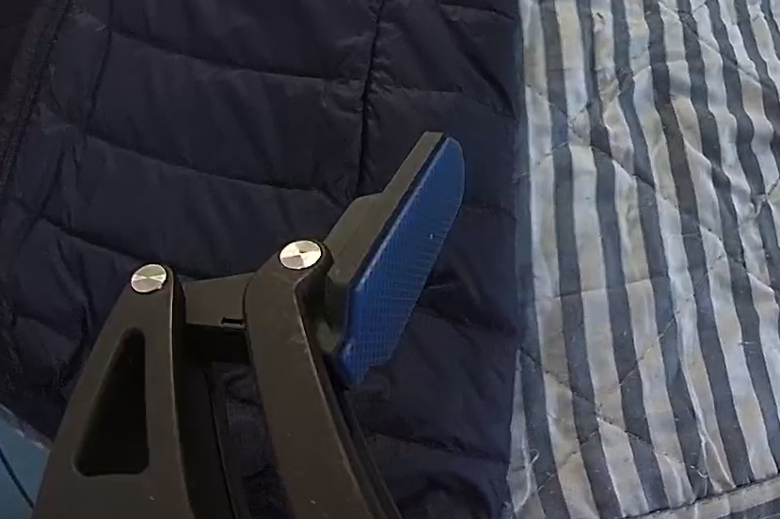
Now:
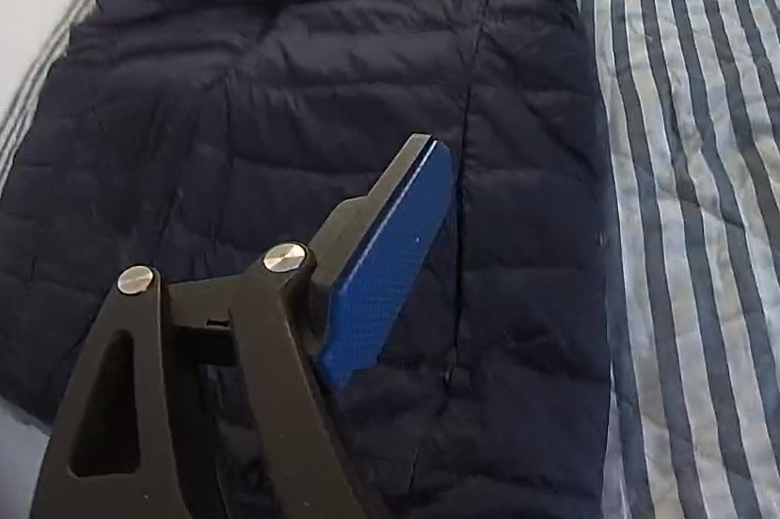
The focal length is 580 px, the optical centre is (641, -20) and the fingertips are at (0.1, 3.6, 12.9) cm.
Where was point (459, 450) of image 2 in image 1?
[366, 406]
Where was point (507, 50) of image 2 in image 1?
out of view
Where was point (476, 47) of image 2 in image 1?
out of view
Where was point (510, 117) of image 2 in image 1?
[426, 30]
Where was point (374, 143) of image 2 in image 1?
[273, 36]
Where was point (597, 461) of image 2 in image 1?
[505, 420]
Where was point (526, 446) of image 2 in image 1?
[436, 403]
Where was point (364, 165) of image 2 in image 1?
[262, 60]
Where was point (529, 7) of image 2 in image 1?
out of view
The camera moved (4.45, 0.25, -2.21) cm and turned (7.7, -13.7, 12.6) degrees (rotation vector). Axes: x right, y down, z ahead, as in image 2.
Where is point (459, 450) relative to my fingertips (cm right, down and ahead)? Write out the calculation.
Same point in image 1: (366, 406)
Lens distortion: significant, but it mostly cancels in the depth
With the camera's turn undone = (366, 406) rotated by (-7.7, 13.7, -12.6) degrees = (608, 544)
Parallax in x = 608 - 459 = 149 px
Pixels from centre = 608 - 641 = -33 px
Depth = (focal length * move right - pixels from centre * move ahead) / parallax = (580 * 4.45 - (-33) * (-2.21)) / 149 = (2581 - 72.93) / 149 = 2508.07 / 149 = 16.8 cm
Right of the camera: about -7.4 cm
Down from the camera: about 19.0 cm
Offset = (right, down, depth) - fingertips = (-7.4, 19.0, 16.8) - (0.1, 3.6, 12.9) = (-7.5, 15.4, 3.9) cm
Between the fingers? no
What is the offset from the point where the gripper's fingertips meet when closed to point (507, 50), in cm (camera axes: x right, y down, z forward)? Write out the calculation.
Same point in image 1: out of view, so can't triangulate
Depth by eye: about 34.2 cm
Right of the camera: about -8.1 cm
Down from the camera: about 4.2 cm
Offset = (right, down, depth) - fingertips = (-8.1, 4.2, 34.2) - (0.1, 3.6, 12.9) = (-8.2, 0.6, 21.3) cm
Between the fingers? no
